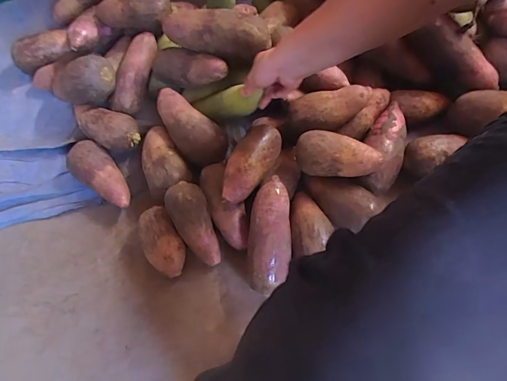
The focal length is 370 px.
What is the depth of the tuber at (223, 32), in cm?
65.8
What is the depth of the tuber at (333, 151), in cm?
61.7
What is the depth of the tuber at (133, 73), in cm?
75.9
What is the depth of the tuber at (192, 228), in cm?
62.0
